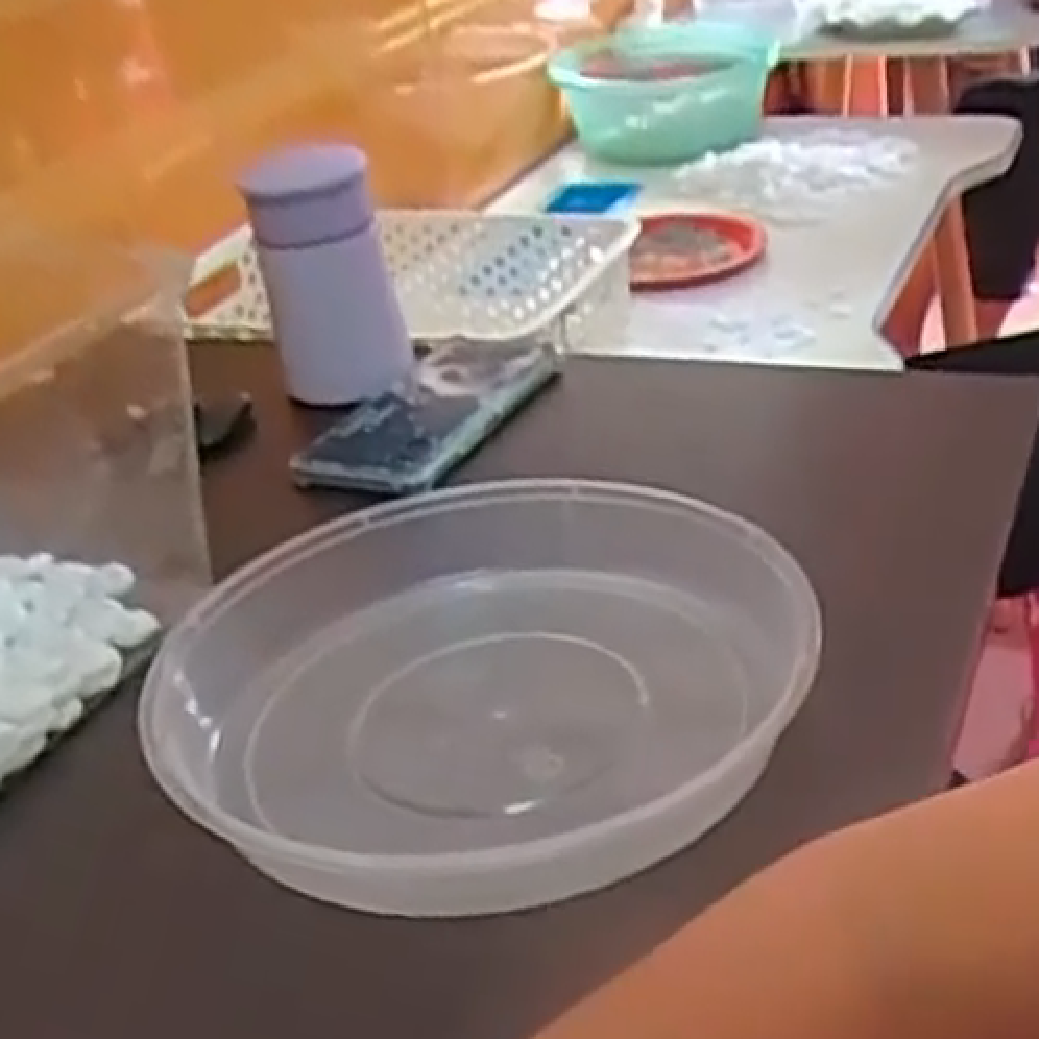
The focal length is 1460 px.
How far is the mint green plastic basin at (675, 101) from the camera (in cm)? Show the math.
Edge pixels: (548, 77), (777, 42)
Actual size ≈ 25.8 cm
Apparent size = √((777 - 548)² + (77 - 42)²) = 232 px
Distance from the camera = focal length × actual size / apparent size = 1460 × 25.8 / 232 = 162.4 cm
